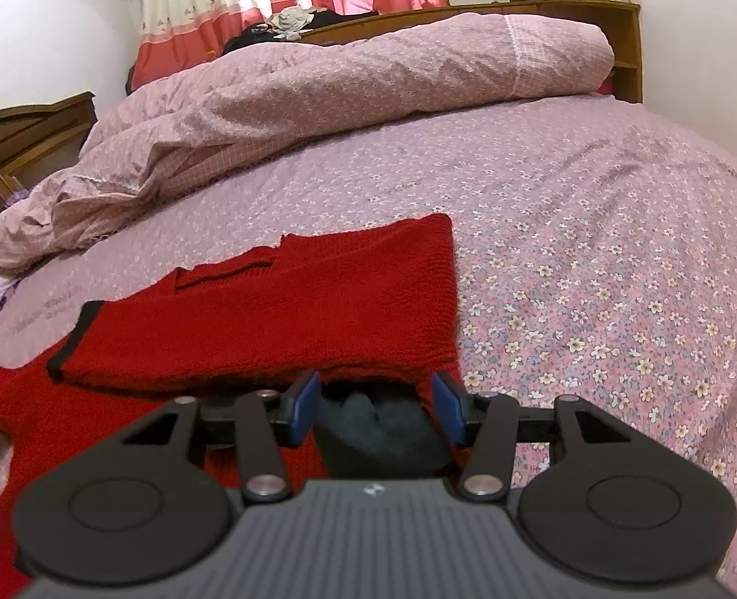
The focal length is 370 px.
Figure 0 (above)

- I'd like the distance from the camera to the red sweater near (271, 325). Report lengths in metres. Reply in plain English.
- Roughly 0.255 m.
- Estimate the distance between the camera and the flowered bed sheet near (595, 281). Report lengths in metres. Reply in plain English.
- It's 0.230 m away.
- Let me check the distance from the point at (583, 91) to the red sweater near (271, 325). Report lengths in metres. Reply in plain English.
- Approximately 0.789 m.
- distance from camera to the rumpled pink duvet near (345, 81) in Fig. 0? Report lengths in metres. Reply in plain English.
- Depth: 0.579 m.
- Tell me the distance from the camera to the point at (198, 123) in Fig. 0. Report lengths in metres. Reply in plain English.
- Somewhere near 0.582 m.
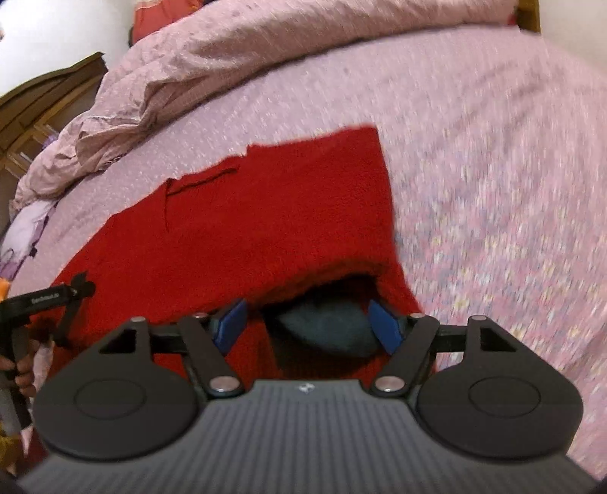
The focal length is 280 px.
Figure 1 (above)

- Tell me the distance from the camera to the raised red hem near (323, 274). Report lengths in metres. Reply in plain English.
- It's 0.152 m away.
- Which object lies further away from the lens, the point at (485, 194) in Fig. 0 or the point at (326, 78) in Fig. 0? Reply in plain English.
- Farther: the point at (326, 78) in Fig. 0
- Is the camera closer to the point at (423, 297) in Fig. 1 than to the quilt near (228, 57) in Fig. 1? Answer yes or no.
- Yes
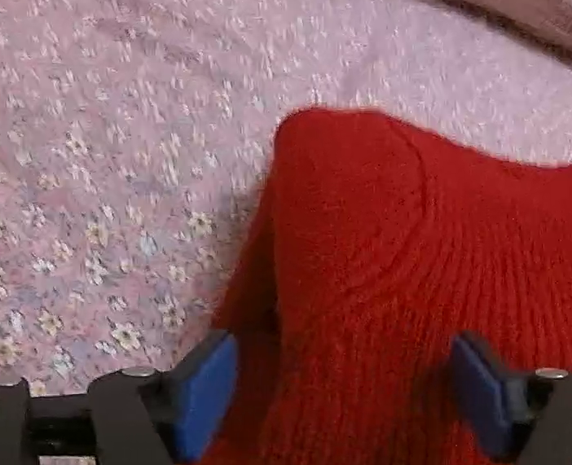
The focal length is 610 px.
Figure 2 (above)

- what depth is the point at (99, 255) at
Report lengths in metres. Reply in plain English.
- It's about 0.239 m away.
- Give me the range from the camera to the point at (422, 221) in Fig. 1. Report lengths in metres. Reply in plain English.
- Estimated at 0.198 m.
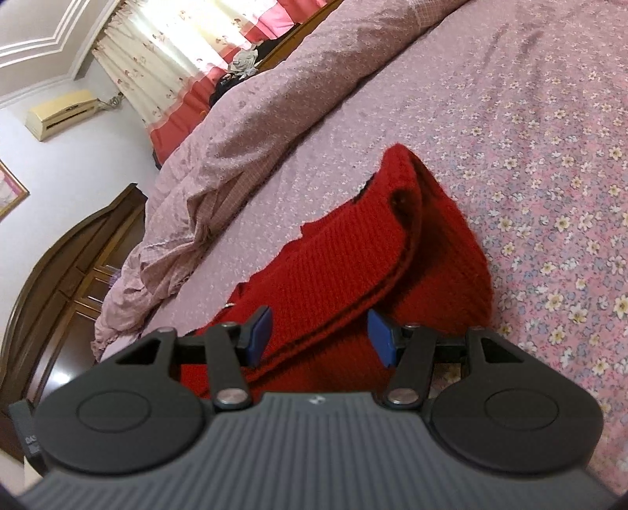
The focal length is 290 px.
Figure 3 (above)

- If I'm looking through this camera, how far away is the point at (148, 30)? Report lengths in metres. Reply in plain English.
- That's 1.837 m.
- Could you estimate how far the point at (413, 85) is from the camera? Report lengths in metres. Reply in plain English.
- Somewhere near 0.394 m.
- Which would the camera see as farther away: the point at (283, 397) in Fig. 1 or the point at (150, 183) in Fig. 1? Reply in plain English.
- the point at (150, 183) in Fig. 1
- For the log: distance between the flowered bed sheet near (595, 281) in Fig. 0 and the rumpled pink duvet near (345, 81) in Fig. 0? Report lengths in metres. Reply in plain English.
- ~0.551 m
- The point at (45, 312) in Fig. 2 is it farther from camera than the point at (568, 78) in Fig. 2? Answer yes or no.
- No
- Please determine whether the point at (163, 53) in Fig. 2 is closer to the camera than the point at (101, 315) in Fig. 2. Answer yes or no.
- No
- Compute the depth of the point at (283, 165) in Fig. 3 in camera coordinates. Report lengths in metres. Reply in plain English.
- Roughly 0.652 m from the viewpoint.
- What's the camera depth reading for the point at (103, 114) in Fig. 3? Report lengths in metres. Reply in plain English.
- Estimated at 2.079 m.
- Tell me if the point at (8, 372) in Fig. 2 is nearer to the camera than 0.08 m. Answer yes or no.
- No
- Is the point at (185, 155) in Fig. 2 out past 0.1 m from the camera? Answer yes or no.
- Yes
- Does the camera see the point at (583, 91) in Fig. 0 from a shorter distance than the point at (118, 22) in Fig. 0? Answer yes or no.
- Yes
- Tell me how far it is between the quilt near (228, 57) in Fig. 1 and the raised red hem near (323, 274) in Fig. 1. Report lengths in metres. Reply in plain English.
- roughly 0.601 m
